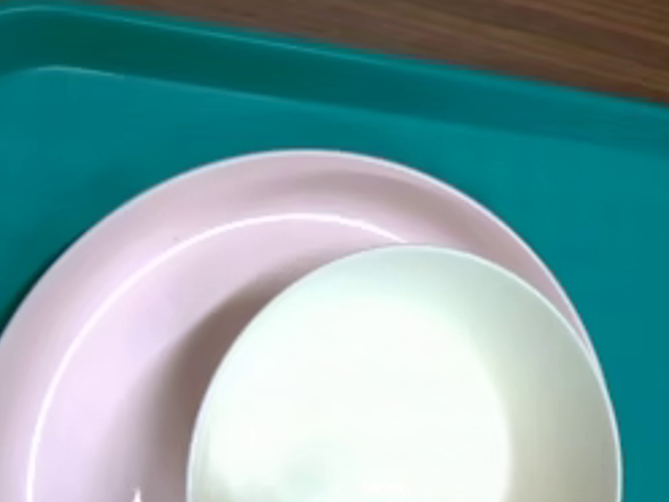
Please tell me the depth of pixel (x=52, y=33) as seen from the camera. about 10.0 inches
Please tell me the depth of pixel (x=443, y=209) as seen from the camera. about 10.7 inches
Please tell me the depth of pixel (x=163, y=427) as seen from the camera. about 9.8 inches
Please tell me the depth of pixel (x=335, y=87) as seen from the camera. about 11.0 inches
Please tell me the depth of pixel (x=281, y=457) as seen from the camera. about 10.0 inches
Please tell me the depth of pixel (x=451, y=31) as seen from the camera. about 12.1 inches
